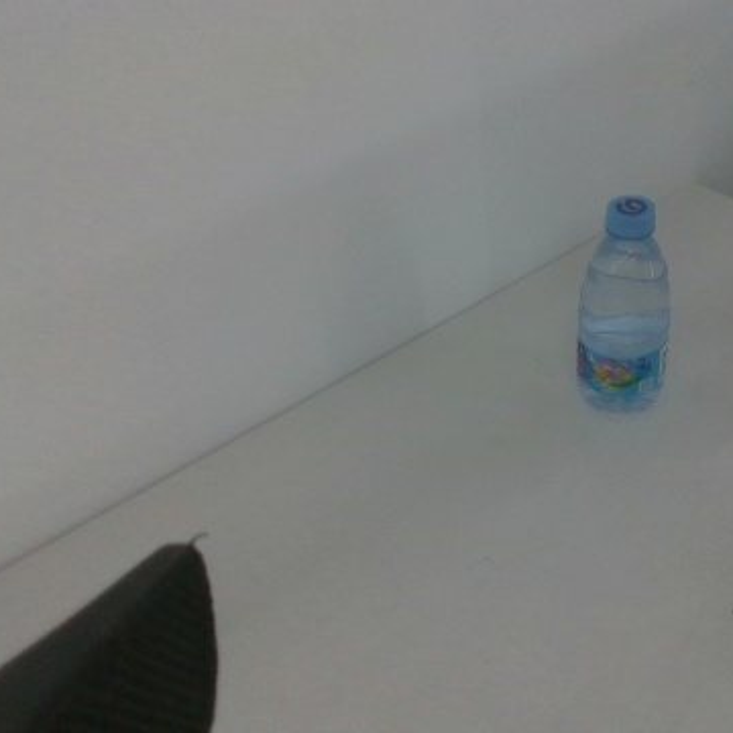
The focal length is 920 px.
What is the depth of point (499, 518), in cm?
63.8
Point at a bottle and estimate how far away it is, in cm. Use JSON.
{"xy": [628, 284], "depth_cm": 62.1}
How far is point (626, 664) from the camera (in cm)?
54.6
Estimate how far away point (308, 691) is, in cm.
55.0
